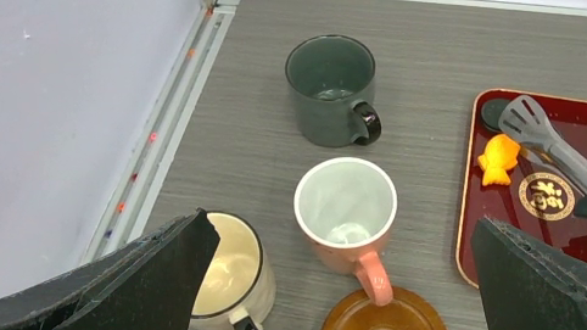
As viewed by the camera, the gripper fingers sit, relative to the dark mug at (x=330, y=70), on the right.
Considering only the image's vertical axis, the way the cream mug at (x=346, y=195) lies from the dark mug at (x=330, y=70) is down.
